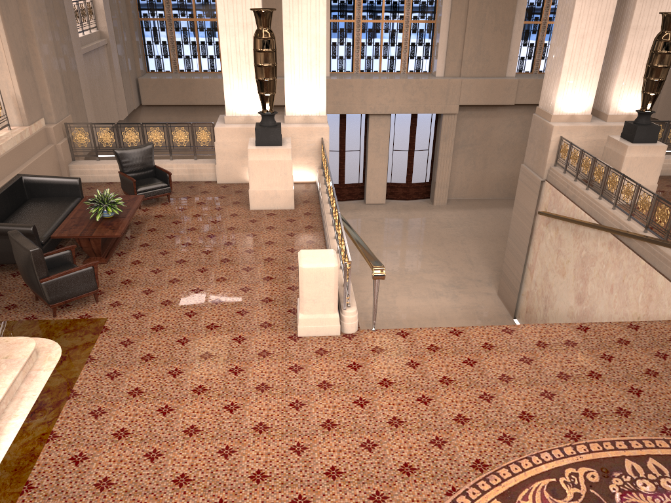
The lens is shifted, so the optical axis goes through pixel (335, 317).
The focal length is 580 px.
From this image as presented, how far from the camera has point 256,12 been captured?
26.0 feet

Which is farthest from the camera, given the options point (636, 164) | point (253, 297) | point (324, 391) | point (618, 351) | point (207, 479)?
point (636, 164)

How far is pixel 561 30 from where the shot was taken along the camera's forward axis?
9892 millimetres

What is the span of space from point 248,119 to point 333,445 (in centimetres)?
706

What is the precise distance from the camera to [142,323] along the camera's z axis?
244 inches

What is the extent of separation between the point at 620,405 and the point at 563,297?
5.23m

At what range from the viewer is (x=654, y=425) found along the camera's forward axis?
4.90 m

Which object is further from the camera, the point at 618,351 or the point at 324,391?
the point at 618,351

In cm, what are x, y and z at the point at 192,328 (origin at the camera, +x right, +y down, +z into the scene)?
(-152, 11, 611)

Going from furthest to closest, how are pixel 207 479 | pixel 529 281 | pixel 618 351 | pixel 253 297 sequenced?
pixel 529 281
pixel 253 297
pixel 618 351
pixel 207 479

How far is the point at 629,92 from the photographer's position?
10.2m

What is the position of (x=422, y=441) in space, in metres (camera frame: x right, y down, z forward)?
(0.71, 1.00, 4.70)

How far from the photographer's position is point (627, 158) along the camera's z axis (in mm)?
9167

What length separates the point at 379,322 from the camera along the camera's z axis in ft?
39.2

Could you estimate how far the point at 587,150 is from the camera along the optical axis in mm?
10407

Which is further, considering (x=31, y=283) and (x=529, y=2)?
(x=529, y=2)

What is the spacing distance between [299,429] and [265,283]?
2.65m

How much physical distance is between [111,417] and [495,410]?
10.8 ft

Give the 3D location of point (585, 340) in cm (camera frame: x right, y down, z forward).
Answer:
(260, 24, 601)

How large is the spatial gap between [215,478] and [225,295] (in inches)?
112

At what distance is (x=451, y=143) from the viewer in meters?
16.9

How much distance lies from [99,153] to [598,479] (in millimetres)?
13217

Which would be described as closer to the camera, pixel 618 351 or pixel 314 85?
pixel 618 351
